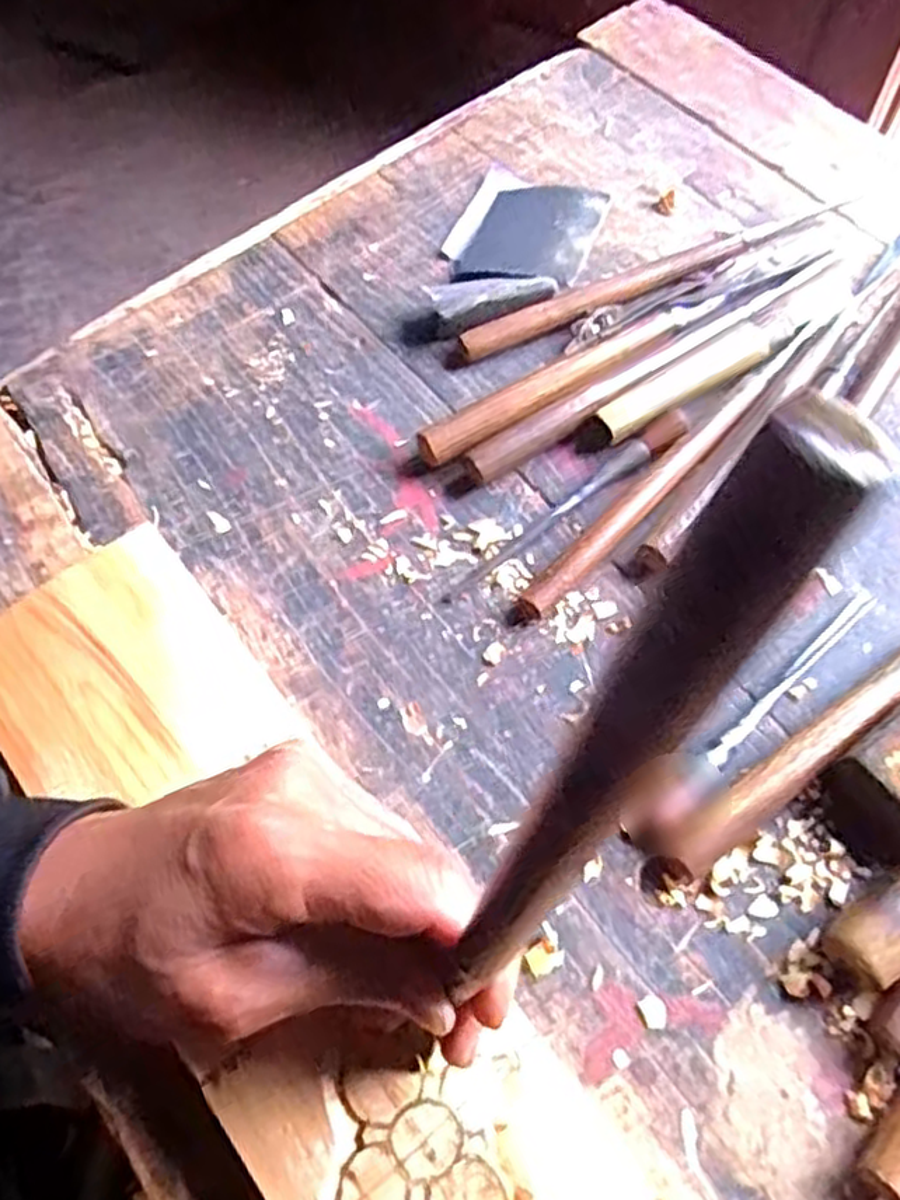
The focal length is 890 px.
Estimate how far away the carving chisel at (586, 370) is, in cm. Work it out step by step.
Edge pixels: (415, 454), (723, 304)
Actual span ≈ 17.4 cm
Apparent span = √((723 − 415)² + (454 − 304)²) = 343 px
Distance from the camera = focal length × actual span / apparent span = 890 × 17.4 / 343 = 45.1 cm
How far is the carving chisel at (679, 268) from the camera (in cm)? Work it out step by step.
Edge pixels: (457, 353), (855, 197)
Actual span ≈ 23.0 cm
Apparent span = √((855 − 457)² + (353 − 197)²) = 427 px
Distance from the camera = focal length × actual span / apparent span = 890 × 23.0 / 427 = 47.9 cm
